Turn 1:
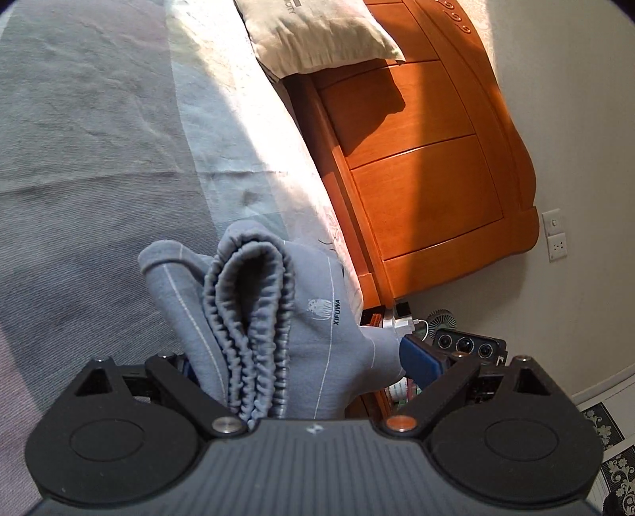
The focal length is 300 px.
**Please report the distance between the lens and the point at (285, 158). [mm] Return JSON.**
{"result_mm": 569}

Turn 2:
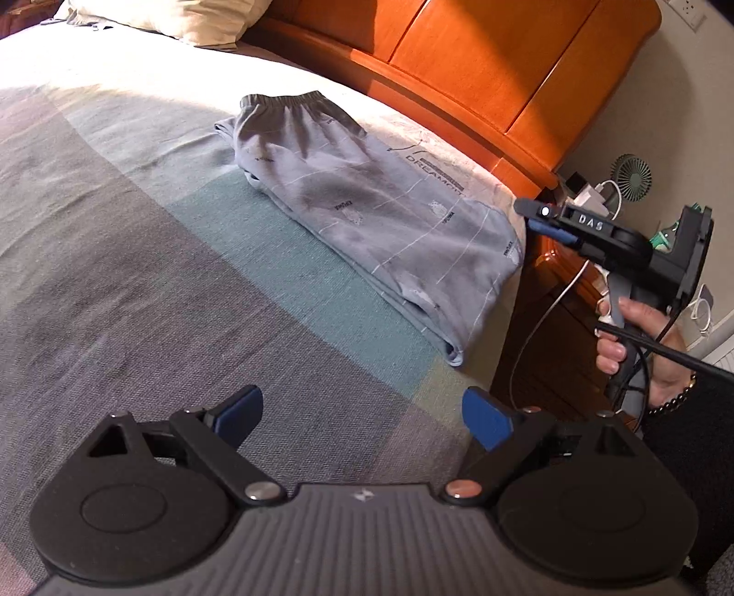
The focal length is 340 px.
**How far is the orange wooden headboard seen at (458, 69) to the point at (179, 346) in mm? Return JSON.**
{"result_mm": 613}

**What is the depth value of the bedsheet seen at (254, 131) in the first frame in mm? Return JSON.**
{"result_mm": 472}

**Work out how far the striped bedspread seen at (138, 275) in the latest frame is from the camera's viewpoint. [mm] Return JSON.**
{"result_mm": 199}

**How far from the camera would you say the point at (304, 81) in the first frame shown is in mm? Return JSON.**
{"result_mm": 714}

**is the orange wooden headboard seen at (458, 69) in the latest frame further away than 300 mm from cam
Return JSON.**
{"result": true}

